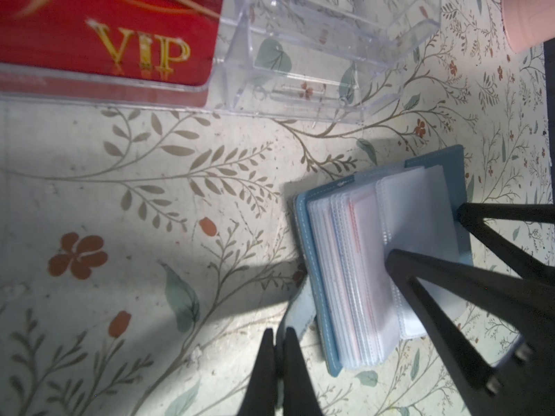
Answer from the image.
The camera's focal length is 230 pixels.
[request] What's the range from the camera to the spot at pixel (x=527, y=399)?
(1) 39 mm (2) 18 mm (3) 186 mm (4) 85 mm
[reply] 4
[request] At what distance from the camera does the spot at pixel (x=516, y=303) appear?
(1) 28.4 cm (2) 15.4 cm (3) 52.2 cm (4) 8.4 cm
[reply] 4
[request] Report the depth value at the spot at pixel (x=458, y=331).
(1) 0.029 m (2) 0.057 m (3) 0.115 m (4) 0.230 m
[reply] 3
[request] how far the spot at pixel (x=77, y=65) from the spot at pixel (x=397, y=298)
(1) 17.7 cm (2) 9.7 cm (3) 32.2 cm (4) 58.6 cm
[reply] 1
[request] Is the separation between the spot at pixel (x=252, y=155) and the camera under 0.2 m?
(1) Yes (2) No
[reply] 1
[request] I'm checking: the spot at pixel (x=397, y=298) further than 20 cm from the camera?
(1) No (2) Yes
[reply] 1
